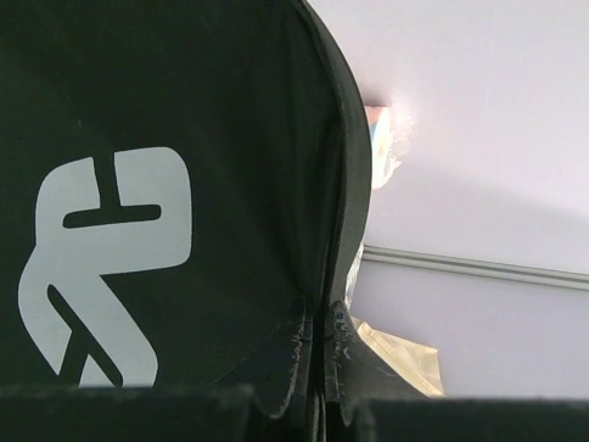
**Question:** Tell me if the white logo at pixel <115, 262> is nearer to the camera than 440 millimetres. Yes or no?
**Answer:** yes

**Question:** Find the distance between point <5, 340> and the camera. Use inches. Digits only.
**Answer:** 8.5

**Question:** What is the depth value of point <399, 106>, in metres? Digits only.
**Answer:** 0.639

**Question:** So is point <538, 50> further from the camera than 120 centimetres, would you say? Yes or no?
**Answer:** no

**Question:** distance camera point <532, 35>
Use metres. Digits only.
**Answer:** 0.482

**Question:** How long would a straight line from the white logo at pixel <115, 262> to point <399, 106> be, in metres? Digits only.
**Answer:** 0.525

